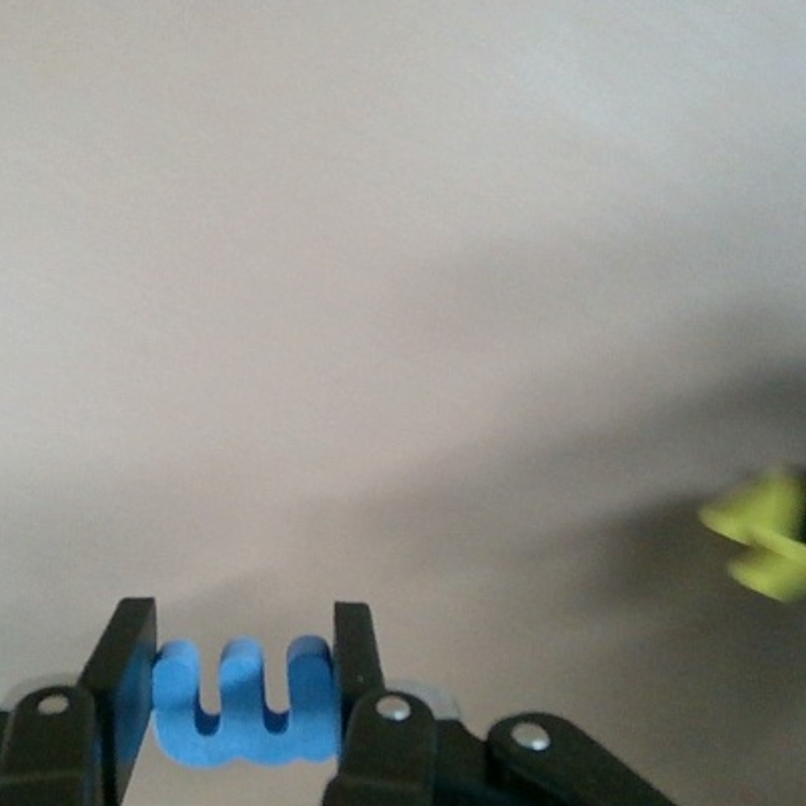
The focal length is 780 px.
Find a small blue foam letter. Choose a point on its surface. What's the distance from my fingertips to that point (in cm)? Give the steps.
Where the fingertips would meet: at (242, 667), depth: about 16.4 cm
Small blue foam letter: at (237, 702), depth: about 14.7 cm
Forward = object depth - fingertip depth = 14.7 - 16.4 = -1.7 cm
Right of the fingertips: about 0.0 cm
Down from the fingertips: about 0.0 cm
Distance = sqrt(forward^2 + right^2 + down^2) = sqrt((-1.7)^2 + 0.0^2 + 0.0^2) = 1.7 cm
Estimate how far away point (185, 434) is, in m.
0.24
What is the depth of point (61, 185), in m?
0.24
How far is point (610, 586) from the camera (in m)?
0.25
